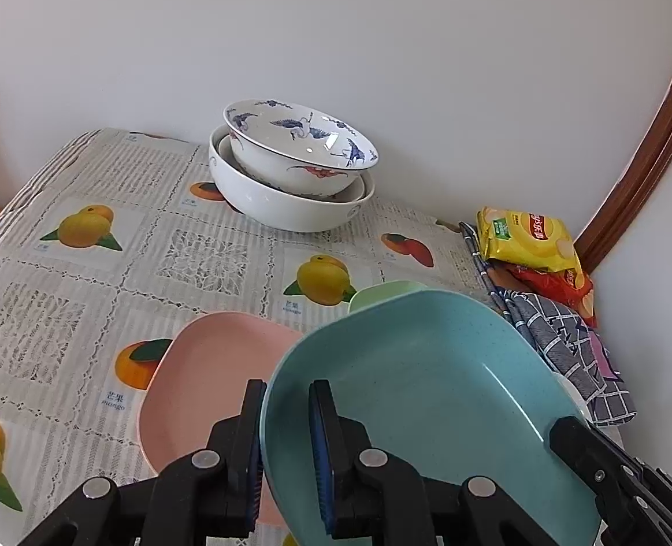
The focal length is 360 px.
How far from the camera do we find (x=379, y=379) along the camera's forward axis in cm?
14.3

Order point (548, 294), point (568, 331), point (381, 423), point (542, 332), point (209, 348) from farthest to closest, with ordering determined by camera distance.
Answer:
1. point (548, 294)
2. point (568, 331)
3. point (542, 332)
4. point (209, 348)
5. point (381, 423)

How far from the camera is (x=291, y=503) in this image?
9.2 cm

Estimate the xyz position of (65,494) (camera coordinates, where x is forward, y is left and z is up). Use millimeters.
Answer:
(135, 158, -132)

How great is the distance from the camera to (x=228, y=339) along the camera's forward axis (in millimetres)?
249

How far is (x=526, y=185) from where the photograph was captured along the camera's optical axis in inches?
23.05

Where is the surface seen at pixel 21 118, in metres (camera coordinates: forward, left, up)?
(0.360, 0.485, 0.269)

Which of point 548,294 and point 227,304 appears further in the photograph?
point 548,294

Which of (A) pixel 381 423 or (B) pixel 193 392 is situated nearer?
(A) pixel 381 423

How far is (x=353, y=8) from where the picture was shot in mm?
373

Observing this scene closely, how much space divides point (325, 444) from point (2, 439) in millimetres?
223

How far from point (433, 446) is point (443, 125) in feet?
1.61

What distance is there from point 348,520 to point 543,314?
47.4 cm

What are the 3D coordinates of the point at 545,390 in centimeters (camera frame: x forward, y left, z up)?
(14.5, -10.4, -5.4)

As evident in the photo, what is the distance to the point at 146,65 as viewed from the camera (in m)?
0.38

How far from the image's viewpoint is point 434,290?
15.8cm

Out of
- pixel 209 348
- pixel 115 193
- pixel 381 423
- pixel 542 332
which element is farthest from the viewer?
pixel 542 332

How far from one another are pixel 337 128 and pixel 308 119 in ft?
0.13

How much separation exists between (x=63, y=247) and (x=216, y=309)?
163 millimetres

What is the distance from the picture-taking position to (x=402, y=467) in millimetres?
74

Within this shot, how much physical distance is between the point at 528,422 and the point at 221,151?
0.36m

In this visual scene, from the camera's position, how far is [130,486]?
2.44 inches

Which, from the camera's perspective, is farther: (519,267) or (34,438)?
(519,267)
